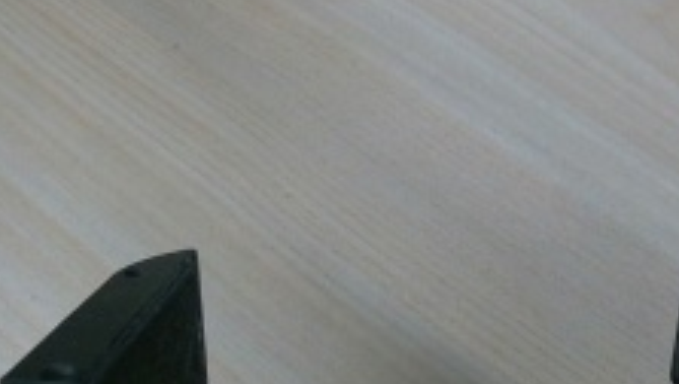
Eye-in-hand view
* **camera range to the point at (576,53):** 6.6 inches
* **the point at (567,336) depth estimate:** 5.6 inches
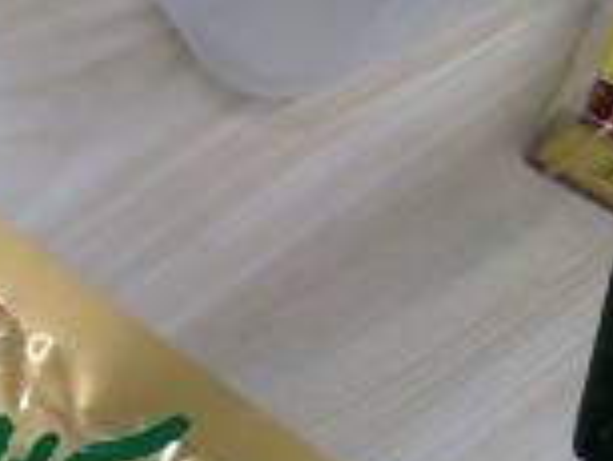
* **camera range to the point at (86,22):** 8.0 inches
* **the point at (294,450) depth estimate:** 7.0 inches
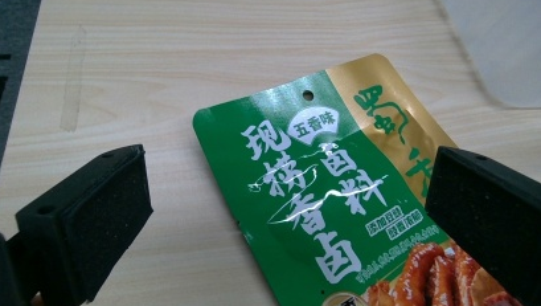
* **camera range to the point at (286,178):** 6.7 inches
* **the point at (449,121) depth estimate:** 8.5 inches
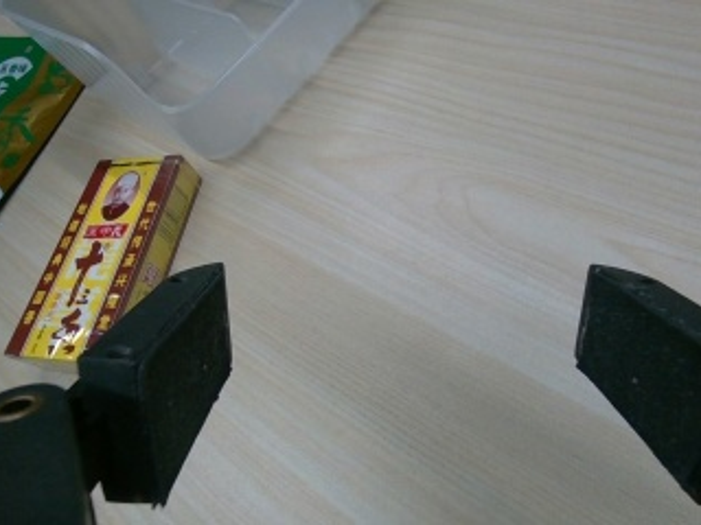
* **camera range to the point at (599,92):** 9.3 inches
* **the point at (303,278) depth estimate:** 9.2 inches
